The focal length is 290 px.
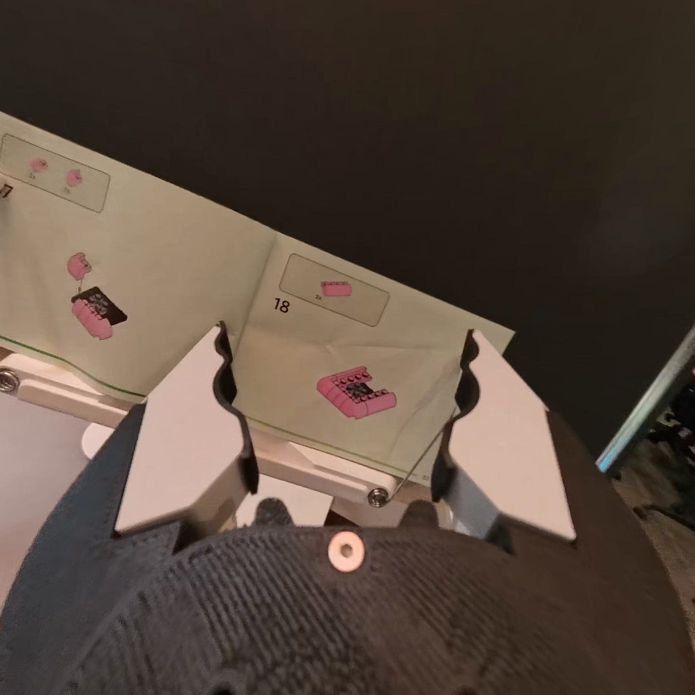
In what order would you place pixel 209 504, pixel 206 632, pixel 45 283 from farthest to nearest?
pixel 45 283 > pixel 209 504 > pixel 206 632

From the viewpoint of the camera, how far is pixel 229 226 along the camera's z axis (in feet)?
0.449

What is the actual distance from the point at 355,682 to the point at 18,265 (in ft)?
0.665

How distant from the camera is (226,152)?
5.10 inches

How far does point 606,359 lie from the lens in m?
0.150

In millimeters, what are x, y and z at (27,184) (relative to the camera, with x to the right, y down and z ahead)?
(-143, -73, 132)

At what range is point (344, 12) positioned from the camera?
11.7 centimetres

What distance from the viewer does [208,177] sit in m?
0.132

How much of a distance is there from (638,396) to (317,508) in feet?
0.841

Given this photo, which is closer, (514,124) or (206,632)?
(206,632)

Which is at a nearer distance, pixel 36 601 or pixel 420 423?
pixel 36 601

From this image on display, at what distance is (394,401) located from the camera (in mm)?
153

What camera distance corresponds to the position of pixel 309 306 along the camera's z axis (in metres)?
0.145

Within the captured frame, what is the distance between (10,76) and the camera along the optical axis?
4.70 inches

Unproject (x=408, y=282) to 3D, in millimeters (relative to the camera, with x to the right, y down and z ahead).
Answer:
(30, -32, 144)

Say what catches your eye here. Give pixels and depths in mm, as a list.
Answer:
- open booklet (168,262): 140 mm

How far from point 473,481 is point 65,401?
178 millimetres

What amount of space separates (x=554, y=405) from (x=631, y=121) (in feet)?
0.442
